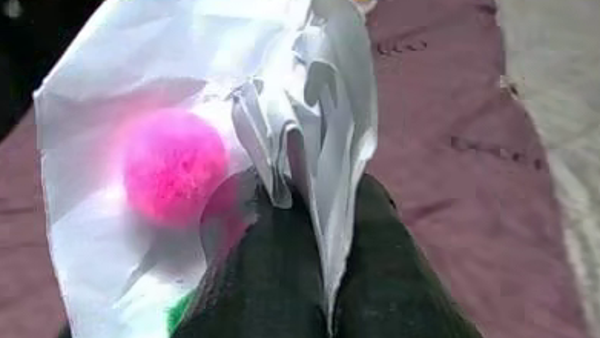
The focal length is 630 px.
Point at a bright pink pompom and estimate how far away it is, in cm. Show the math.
Location: (174, 165)
Edges: (140, 211), (200, 118)
Size in the image = sqrt((200 - 140)**2 + (211 - 118)**2) = 111 px
Physical size ~ 2.0 cm
Depth = focal length * physical size / size in the image = 630 * 2.0 / 111 = 11.4 cm
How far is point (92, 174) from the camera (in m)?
0.11
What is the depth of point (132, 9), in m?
0.11
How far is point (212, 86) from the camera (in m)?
0.11
